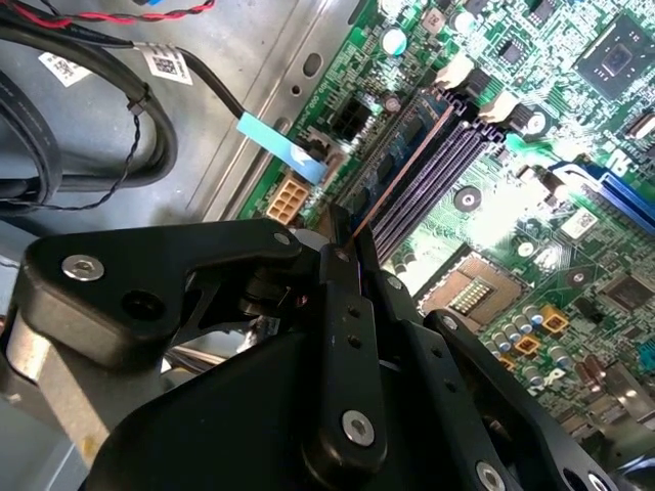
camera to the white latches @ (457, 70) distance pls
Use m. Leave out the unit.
0.134
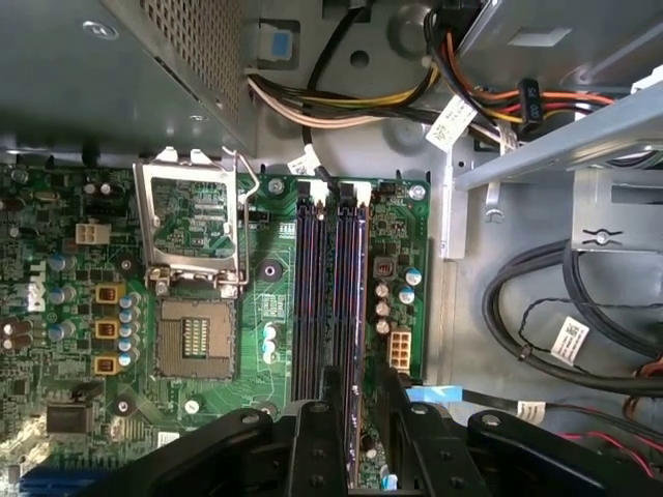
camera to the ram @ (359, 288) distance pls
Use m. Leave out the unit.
0.200
